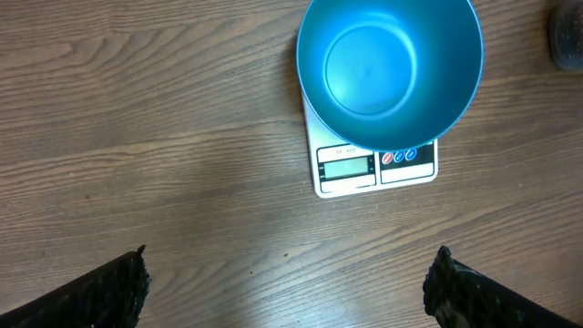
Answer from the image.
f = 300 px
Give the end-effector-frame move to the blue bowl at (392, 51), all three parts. It needs 10.8 cm to the right, 4.1 cm up and 27.3 cm forward.
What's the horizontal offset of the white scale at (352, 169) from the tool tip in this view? Roughly 7.1 cm to the right for the white scale.
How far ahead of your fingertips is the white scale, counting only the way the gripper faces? That'd be 24.1 cm.
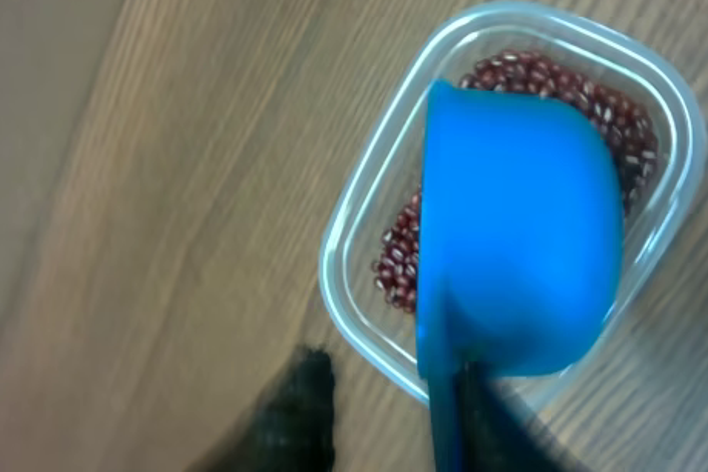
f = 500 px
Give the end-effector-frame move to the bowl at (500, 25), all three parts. It needs 4.0 cm to the right, 4.9 cm up and 13.7 cm forward.
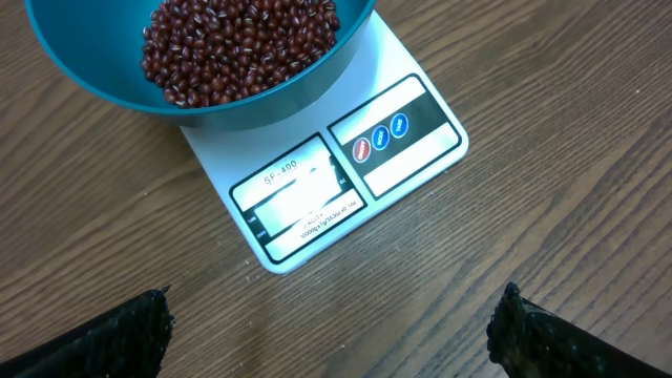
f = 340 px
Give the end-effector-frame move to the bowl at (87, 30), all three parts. It needs 12.9 cm to the left, 6.9 cm up and 12.2 cm forward.
